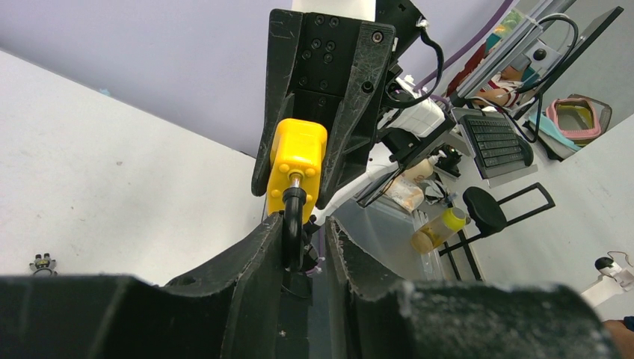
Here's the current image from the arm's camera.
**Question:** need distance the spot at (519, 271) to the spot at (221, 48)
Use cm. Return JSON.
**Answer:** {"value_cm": 235.7}

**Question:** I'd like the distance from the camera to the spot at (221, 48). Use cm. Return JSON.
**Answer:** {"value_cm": 72.7}

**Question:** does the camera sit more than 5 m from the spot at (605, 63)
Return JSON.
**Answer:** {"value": false}

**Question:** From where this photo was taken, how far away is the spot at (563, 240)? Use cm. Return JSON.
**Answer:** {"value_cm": 202.8}

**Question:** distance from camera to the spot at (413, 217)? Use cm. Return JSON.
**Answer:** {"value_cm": 108.3}

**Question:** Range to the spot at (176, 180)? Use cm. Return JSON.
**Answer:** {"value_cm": 69.8}

